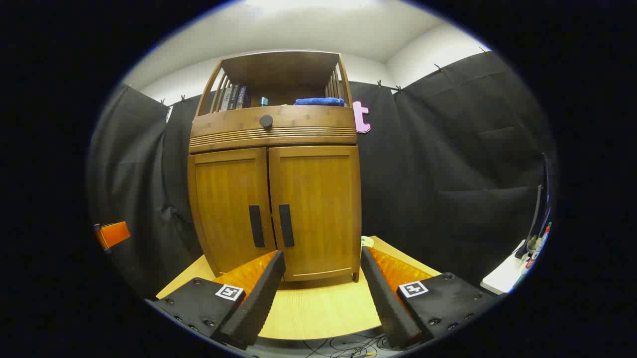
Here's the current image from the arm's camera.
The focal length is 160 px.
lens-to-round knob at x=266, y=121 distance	410 millimetres.
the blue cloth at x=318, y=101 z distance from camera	511 millimetres.
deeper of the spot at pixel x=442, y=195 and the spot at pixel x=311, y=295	The spot at pixel x=442, y=195.
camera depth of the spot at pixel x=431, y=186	955 millimetres.
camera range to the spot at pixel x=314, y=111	479 millimetres.
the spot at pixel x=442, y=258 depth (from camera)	757 millimetres.
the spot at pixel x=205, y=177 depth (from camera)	406 millimetres.
